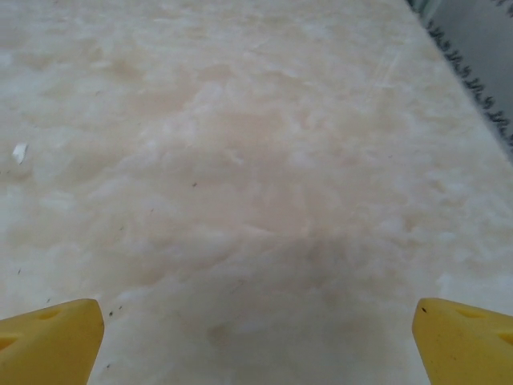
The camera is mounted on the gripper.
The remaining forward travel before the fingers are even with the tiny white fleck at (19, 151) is 14.5 cm.
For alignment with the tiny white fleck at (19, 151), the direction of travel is left.
